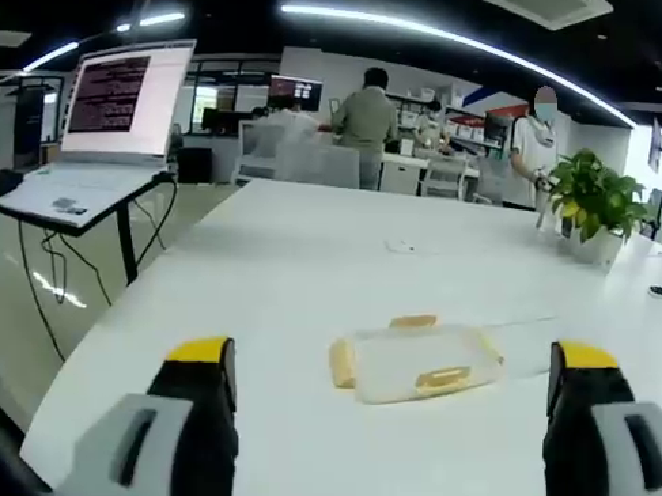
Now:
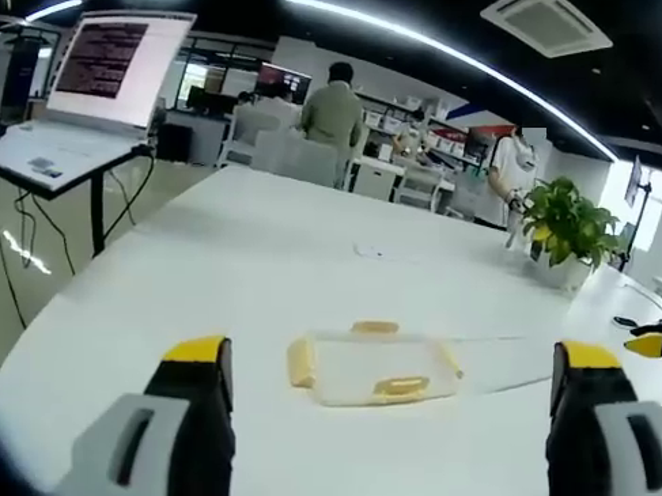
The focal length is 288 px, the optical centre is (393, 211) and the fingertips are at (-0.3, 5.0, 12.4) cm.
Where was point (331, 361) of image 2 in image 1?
[371, 359]
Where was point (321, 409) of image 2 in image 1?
[364, 407]
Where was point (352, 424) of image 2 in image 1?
[396, 419]
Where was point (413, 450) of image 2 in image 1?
[458, 440]
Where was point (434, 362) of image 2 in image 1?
[474, 350]
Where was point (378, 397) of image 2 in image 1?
[421, 390]
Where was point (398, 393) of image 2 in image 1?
[440, 384]
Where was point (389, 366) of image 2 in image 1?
[429, 358]
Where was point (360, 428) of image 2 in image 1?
[404, 423]
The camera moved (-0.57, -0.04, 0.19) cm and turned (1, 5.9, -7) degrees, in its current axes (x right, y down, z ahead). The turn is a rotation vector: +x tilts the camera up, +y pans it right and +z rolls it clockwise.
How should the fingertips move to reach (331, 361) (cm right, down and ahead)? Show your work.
Match in image 1: (371, 359)
Lens distortion: too large to triangulate
Estimated depth ≈ 28.5 cm
Right of the camera ≈ -7.0 cm
Down from the camera ≈ 16.8 cm
From the fingertips = (right, down, depth) - fingertips = (-7.0, 16.8, 28.5) - (-0.3, 5.0, 12.4) = (-6.7, 11.8, 16.1) cm
Would closing now pinch that exact spot? no
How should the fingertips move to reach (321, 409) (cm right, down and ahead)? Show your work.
Match in image 1: (364, 407)
Lens distortion: too large to triangulate
Estimated depth ≈ 21.6 cm
Right of the camera ≈ -6.8 cm
Down from the camera ≈ 18.6 cm
From the fingertips = (right, down, depth) - fingertips = (-6.8, 18.6, 21.6) - (-0.3, 5.0, 12.4) = (-6.5, 13.6, 9.2) cm
Would closing now pinch that exact spot? no
